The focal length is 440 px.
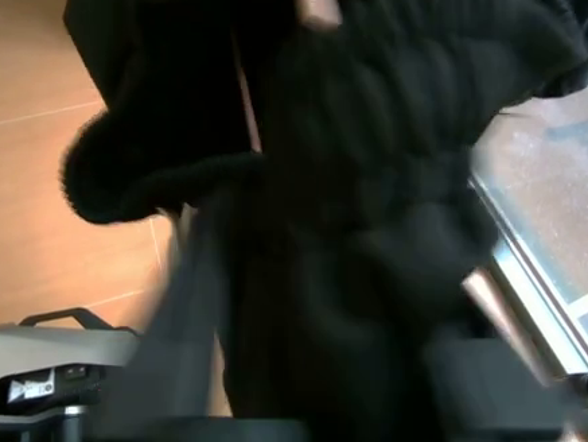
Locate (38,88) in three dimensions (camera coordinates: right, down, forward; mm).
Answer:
(-942, -489, 1560)

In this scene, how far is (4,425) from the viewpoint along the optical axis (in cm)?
73.9

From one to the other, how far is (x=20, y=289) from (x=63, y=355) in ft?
1.356

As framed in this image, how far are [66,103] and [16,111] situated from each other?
17.1cm

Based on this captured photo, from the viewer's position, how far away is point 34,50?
165.3 cm

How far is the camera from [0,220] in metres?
1.280

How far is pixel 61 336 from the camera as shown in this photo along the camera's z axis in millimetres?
912

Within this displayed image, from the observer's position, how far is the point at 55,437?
0.834 m

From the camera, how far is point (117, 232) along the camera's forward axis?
4.240 feet

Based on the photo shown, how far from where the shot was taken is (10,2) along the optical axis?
5.850 ft

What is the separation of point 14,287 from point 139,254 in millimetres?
352

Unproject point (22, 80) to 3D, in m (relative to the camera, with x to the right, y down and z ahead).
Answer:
(-1.011, -0.524, 1.571)

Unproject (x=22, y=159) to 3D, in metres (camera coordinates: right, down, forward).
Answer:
(-0.900, -0.203, 1.398)

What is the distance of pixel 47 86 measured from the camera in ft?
5.145

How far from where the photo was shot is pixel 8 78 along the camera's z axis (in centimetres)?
156.8

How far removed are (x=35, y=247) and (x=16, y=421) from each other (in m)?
0.620

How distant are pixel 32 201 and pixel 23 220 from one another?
0.069 metres

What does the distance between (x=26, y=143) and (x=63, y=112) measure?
173 millimetres
